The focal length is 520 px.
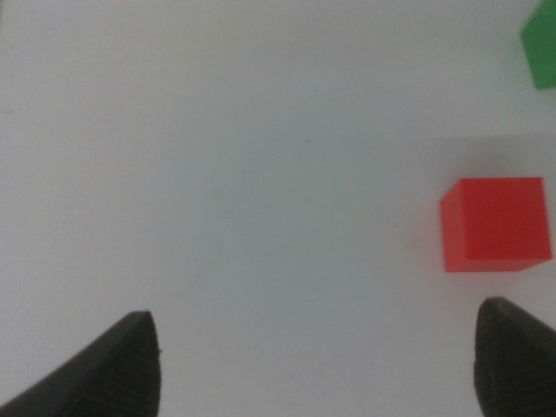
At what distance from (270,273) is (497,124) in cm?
19.5

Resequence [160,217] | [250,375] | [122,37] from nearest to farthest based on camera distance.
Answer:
[250,375] → [160,217] → [122,37]

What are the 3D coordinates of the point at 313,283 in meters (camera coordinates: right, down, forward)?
(0.024, 0.050, 0.352)

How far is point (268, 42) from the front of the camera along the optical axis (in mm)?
406

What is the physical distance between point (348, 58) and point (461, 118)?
0.096 m

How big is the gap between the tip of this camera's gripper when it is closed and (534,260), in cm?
22.6

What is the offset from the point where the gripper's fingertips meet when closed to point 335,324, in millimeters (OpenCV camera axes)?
(27, 45, 225)

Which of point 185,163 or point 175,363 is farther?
point 185,163

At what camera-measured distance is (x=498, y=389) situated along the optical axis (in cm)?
10.5

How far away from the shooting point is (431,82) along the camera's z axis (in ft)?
1.269

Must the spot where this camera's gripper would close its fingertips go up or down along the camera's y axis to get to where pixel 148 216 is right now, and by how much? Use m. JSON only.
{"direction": "up", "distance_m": 0.026}

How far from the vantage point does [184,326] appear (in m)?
0.353

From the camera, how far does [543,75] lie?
371 millimetres

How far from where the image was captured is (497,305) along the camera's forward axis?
0.356 ft

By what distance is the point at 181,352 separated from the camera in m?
0.349

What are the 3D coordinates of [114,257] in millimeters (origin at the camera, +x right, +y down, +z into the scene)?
(-113, 34, 372)

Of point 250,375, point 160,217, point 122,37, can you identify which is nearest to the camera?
point 250,375

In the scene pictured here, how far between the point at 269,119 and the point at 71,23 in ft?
0.594

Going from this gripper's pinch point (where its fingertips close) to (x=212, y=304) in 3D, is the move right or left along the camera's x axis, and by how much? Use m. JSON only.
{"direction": "left", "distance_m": 0.054}

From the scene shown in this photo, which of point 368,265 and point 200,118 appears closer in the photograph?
point 368,265

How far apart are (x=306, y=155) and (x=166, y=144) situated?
10.3 centimetres

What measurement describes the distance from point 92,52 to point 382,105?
22.8cm

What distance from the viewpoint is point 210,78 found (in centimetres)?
40.2

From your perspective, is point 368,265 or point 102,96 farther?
point 102,96

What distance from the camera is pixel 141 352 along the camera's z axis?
107mm

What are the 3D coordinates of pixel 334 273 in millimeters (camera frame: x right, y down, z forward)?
(38, 44, 352)

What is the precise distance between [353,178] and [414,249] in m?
0.065
